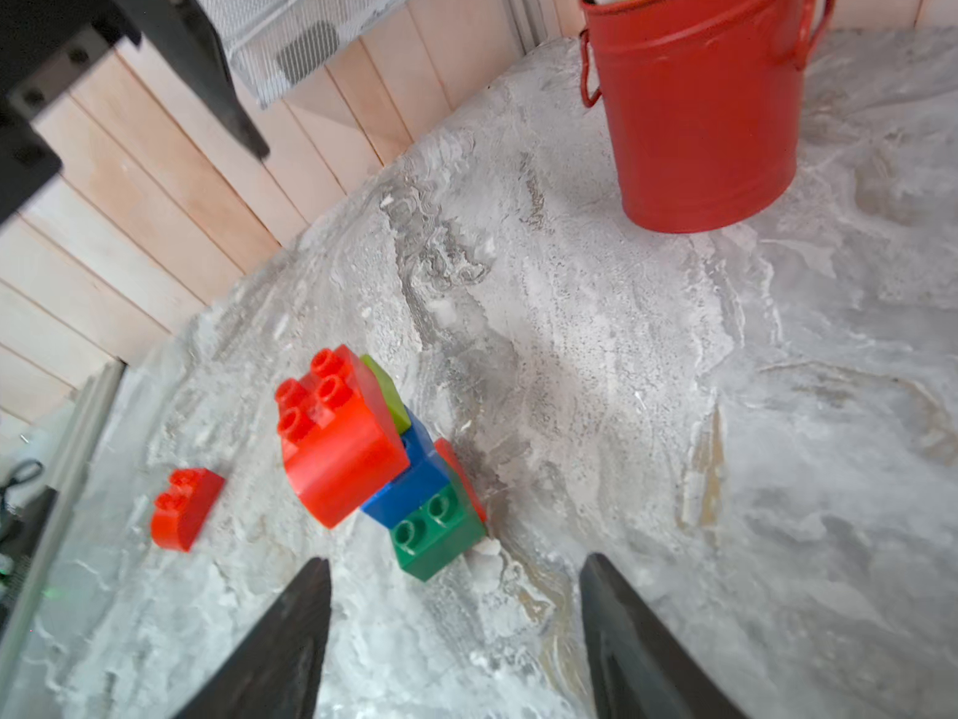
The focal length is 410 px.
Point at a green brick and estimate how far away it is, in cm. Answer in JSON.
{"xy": [443, 528], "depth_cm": 15.7}
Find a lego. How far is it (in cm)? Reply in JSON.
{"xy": [185, 502], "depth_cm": 28.8}
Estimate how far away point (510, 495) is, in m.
0.195
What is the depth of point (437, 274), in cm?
34.3
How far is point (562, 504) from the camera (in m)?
0.181
